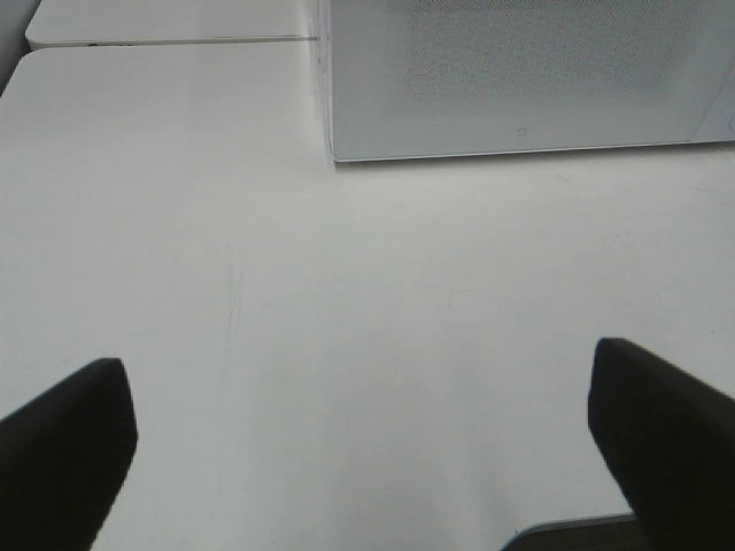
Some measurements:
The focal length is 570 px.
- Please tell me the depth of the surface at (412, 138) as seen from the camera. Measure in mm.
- 503 mm.
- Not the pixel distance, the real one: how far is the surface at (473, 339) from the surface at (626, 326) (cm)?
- 11.3 cm or so.
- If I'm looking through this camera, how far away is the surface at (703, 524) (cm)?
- Roughly 8.7 cm from the viewpoint.
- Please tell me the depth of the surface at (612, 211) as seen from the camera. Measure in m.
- 0.495 m.
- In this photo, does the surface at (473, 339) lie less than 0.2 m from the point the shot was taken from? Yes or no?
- no
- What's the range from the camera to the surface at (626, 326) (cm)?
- Looks like 41.9 cm.
